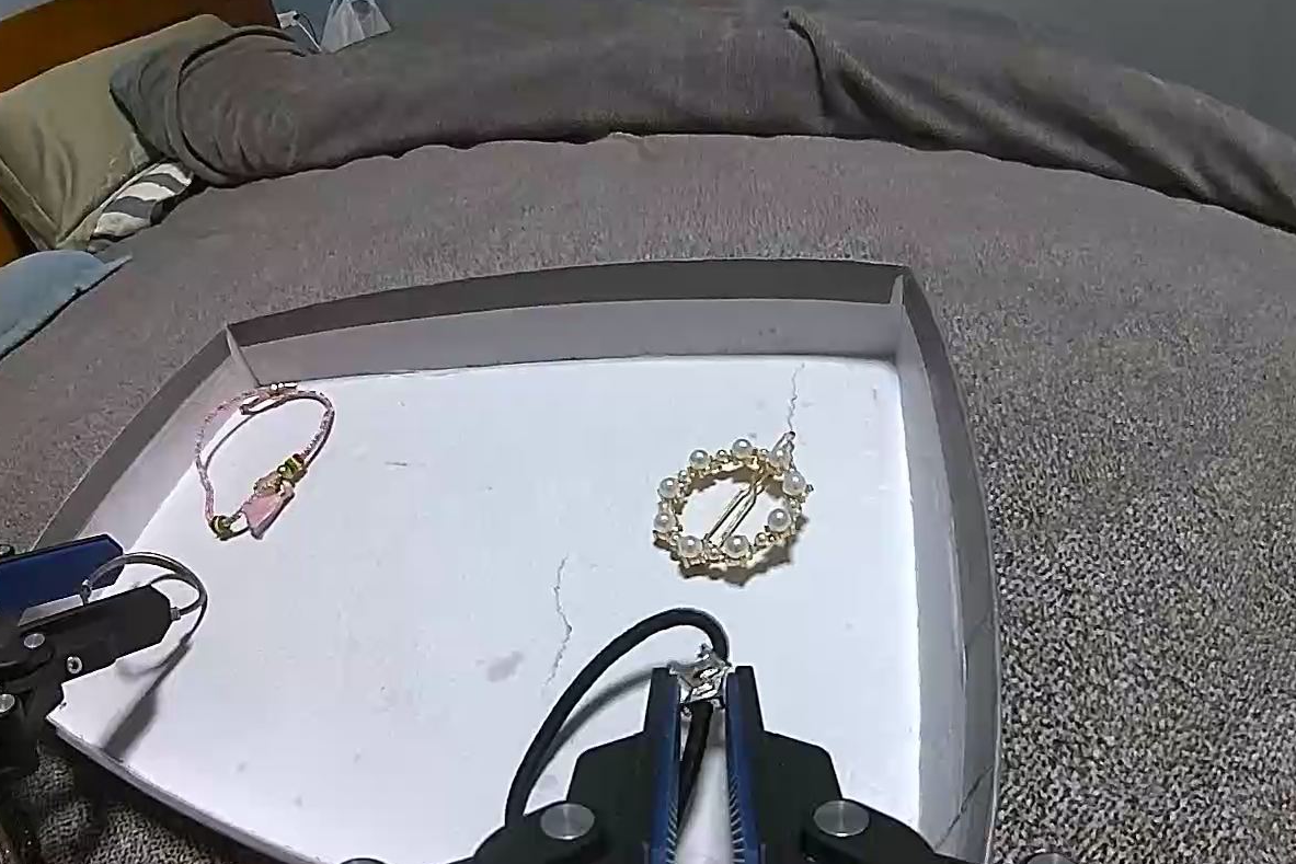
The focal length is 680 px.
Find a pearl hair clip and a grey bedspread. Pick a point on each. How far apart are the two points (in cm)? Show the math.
Pearl hair clip: pixel (767, 470), depth ≈ 18.9 cm
Grey bedspread: pixel (700, 59), depth ≈ 53.4 cm
Difference in the image plane ≈ 43.4 cm
Depth difference = 53.4 − 18.9 = 34.5 cm
Total distance = √(difference in the image plane² + depth difference²) = √(43.4² + 34.5²) = 55.4 cm
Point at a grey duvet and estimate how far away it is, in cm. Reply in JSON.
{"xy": [1272, 568], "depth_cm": 14.9}
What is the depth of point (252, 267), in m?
0.42
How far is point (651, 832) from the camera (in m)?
0.08
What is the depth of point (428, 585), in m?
0.17
